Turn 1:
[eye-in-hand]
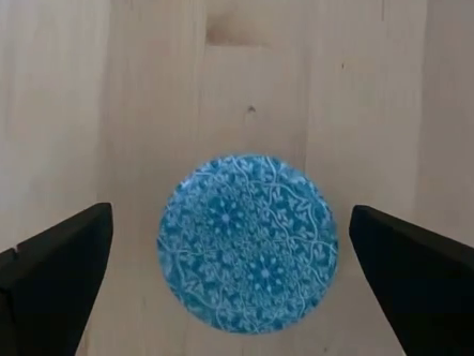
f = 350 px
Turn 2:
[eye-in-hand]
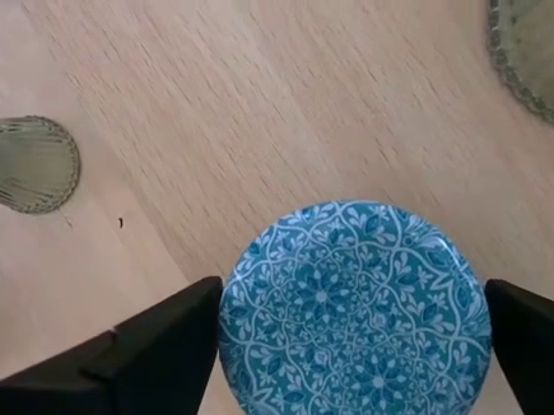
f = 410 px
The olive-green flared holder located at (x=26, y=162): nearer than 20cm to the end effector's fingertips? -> no
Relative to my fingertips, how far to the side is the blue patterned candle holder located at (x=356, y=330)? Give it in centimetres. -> About 0.3cm left, I think.
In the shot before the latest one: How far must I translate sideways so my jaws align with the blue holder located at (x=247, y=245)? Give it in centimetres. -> 0.5cm right, more or less.
